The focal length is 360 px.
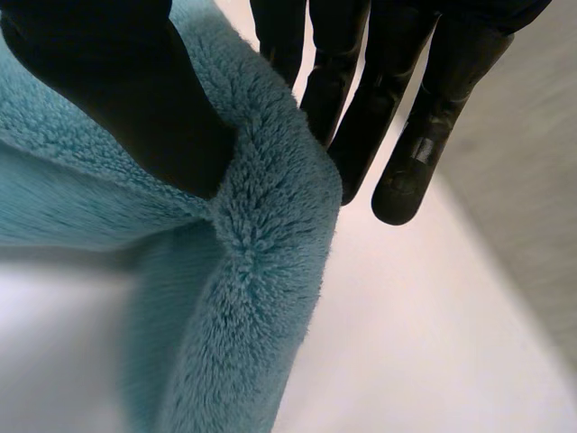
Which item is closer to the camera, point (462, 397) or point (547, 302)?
point (462, 397)

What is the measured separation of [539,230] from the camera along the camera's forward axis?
0.534 metres

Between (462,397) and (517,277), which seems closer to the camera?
(462,397)

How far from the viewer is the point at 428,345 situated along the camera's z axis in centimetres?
43.6

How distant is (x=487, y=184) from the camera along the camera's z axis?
0.569 m

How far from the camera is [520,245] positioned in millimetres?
556

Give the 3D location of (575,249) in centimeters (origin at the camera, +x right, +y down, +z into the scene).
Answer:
(42.1, 5.2, 50.9)

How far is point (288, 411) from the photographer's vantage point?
32.1 cm

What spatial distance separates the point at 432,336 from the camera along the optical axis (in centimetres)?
44.6

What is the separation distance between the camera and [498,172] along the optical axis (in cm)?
55.4

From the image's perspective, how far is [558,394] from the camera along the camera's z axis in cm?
52.6

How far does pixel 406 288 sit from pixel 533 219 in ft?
0.805

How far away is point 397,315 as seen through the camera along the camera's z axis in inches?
17.19

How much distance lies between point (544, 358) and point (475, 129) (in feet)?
1.238

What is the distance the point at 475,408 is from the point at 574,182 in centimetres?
33.7

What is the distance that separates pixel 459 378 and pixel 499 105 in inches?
15.58

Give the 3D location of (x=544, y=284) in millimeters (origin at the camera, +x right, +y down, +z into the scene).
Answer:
(401, 110, 545)

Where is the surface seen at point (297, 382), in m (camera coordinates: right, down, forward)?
(0.011, 0.159, 0.334)

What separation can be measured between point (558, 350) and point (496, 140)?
343 mm

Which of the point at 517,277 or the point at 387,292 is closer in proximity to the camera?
the point at 387,292

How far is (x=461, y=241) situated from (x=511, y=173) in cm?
12.9
